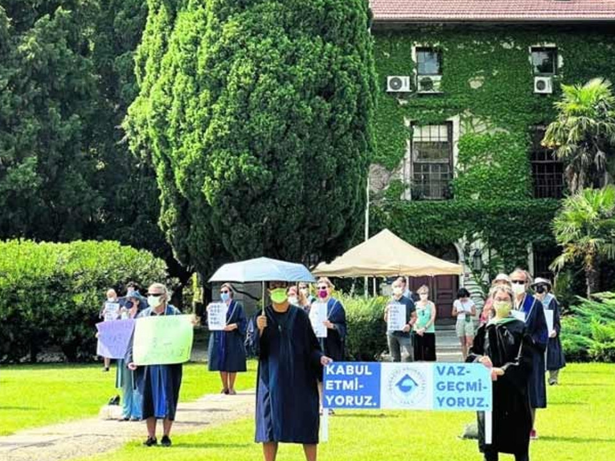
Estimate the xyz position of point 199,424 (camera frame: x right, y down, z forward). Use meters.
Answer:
(-1.53, 2.75, 16.20)

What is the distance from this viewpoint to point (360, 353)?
25967 millimetres

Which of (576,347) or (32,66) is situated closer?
(576,347)

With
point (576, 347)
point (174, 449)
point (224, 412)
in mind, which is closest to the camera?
point (174, 449)

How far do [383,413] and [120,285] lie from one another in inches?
517

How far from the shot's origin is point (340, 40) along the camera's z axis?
30.8 meters

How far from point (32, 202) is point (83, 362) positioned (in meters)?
6.42

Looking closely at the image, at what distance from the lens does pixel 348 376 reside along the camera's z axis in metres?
12.1

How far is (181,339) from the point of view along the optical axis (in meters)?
14.0

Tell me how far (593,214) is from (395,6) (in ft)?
34.4

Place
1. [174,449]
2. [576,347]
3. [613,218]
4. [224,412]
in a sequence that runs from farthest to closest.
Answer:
[613,218] > [576,347] > [224,412] > [174,449]

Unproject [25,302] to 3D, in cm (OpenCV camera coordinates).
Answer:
(-699, 179, 2849)

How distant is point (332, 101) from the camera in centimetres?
3056

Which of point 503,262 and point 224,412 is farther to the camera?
point 503,262

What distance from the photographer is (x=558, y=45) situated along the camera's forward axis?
3808cm

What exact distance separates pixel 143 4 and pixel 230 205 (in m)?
9.87

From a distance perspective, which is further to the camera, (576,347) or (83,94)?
(83,94)

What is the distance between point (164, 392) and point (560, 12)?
27.5 metres

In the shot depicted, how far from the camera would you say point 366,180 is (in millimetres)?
31617

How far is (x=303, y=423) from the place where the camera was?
36.6 ft

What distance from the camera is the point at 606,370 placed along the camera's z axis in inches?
960

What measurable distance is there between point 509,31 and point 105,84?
13.5 metres

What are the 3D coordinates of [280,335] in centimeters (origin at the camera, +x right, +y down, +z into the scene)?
(-26, 104, 1133)
